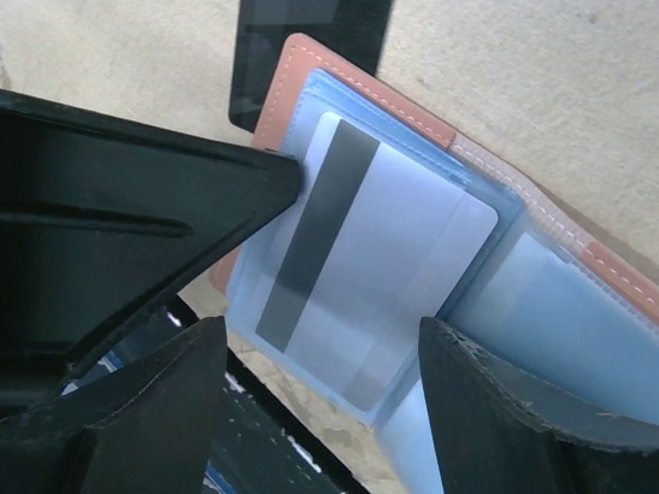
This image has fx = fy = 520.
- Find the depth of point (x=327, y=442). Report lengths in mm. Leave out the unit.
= 205
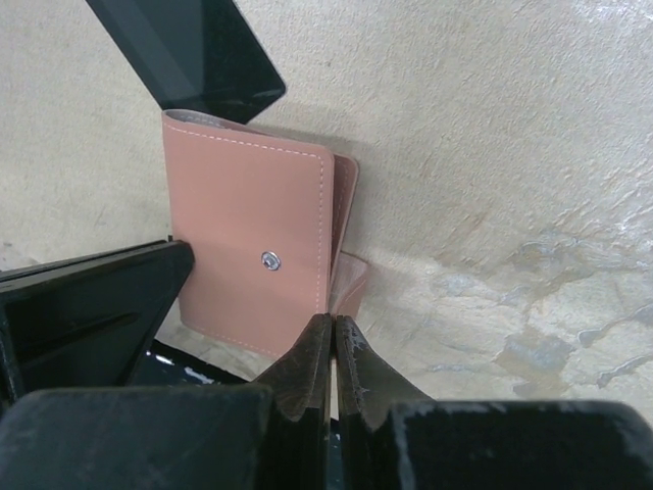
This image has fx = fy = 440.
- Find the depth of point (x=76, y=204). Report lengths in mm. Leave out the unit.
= 229
